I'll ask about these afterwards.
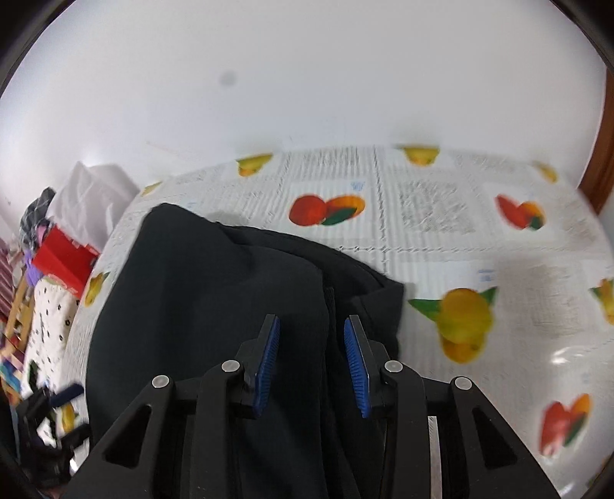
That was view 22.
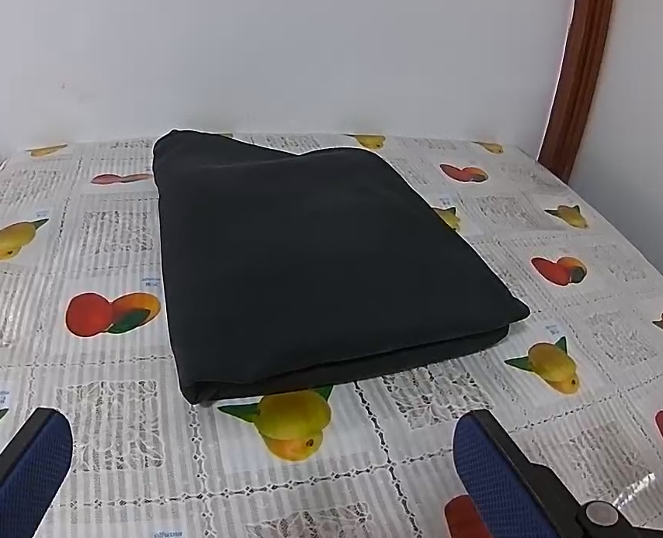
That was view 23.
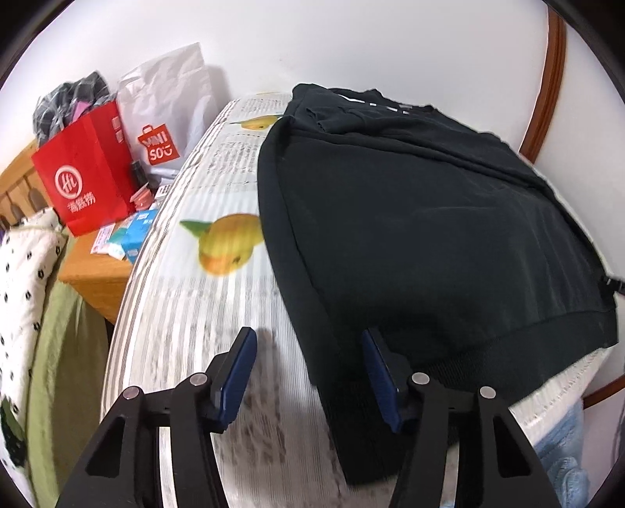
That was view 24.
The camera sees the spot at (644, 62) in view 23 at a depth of 0.636 metres.
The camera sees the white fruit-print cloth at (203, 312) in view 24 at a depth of 0.131 metres.
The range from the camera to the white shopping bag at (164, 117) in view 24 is 0.343 metres.
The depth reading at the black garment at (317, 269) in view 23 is 0.361 metres.
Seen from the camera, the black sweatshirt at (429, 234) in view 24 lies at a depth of 0.168 metres.
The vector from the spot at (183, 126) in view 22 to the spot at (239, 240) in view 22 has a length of 0.268 metres.
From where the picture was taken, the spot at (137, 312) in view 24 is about 0.128 metres away.
